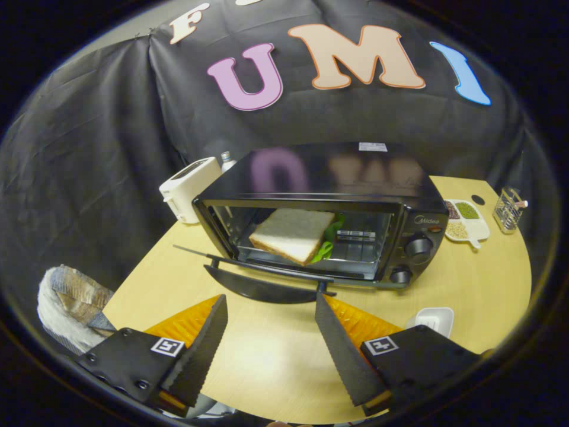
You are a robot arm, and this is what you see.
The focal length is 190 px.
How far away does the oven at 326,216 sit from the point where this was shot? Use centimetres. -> 28.9 centimeters
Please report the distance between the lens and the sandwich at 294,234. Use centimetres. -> 27.4 centimeters
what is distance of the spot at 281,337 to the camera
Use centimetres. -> 24.3 centimeters
